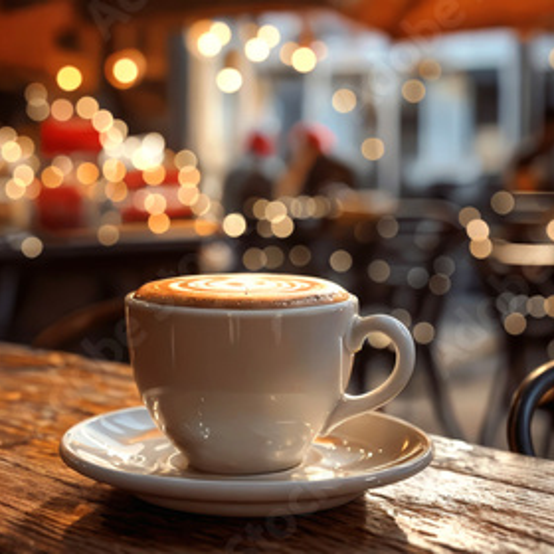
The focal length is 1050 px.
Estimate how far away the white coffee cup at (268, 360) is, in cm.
77.7
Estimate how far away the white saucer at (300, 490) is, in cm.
80.6
